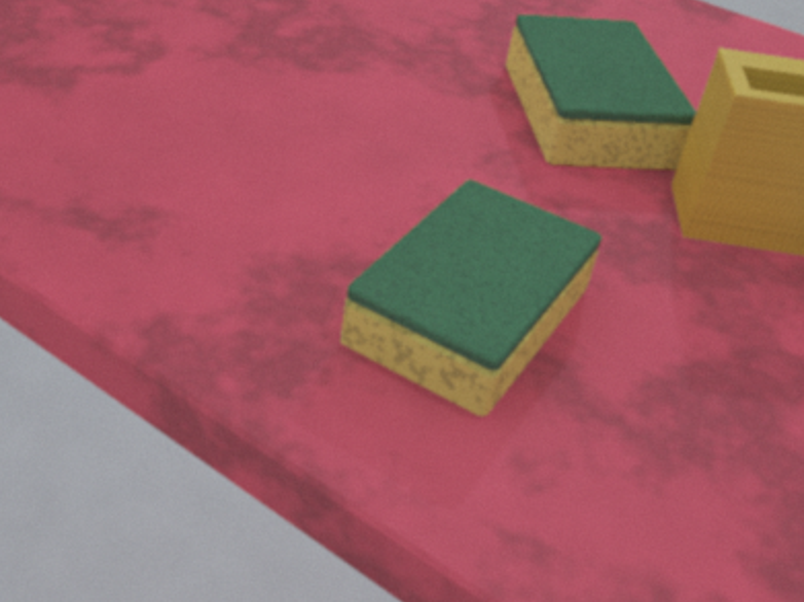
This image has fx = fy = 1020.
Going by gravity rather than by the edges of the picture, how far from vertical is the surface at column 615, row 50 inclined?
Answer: approximately 90 degrees
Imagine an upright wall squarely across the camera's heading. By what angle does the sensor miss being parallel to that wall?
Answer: approximately 40 degrees
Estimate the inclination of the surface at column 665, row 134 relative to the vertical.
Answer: approximately 3 degrees
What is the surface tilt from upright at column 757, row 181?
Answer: approximately 0 degrees
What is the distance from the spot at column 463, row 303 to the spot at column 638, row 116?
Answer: approximately 17.6 cm
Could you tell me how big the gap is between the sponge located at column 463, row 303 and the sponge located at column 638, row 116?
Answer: approximately 7.8 cm
